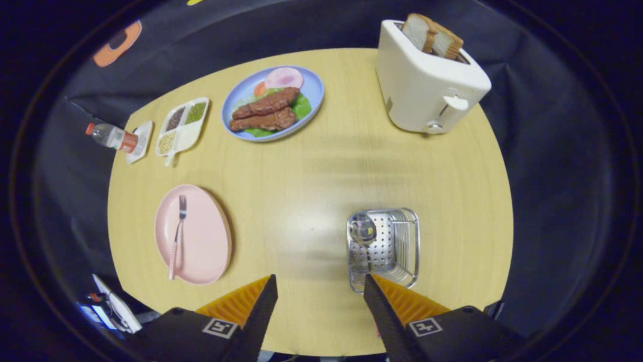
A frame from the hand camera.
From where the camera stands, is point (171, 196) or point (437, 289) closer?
point (437, 289)
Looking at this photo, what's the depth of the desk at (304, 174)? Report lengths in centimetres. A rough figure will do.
about 32cm
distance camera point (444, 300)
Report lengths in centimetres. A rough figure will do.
about 22cm
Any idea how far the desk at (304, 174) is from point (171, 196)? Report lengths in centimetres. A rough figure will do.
about 28cm
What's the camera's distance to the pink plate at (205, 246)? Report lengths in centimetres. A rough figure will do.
about 29cm
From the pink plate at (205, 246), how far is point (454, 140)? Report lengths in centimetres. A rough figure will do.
about 52cm
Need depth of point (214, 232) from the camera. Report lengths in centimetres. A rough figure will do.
about 30cm
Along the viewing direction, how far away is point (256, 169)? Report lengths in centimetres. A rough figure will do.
about 33cm
